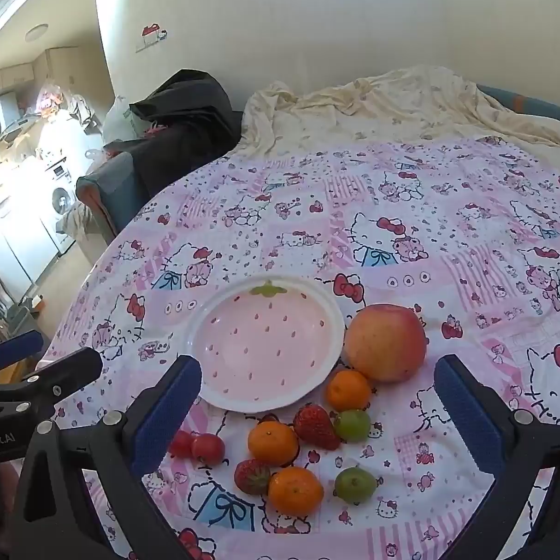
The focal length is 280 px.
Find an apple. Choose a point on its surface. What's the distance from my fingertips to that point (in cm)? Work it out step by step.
Where the fingertips would meet: pixel (319, 355), depth: about 12.9 cm
Apple: pixel (386, 337), depth: about 24.4 cm
Forward = object depth - fingertip depth = 24.4 - 12.9 = 11.5 cm
Right of the fingertips: about 6.1 cm
Down from the fingertips: about 1.8 cm
Total distance = sqrt(forward^2 + right^2 + down^2) = sqrt(11.5^2 + 6.1^2 + 1.8^2) = 13.1 cm
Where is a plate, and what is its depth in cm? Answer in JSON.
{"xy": [265, 341], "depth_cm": 33.6}
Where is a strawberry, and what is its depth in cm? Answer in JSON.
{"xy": [311, 425], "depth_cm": 22.3}
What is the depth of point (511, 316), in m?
0.28
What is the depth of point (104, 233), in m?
0.54
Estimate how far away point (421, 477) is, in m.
0.18
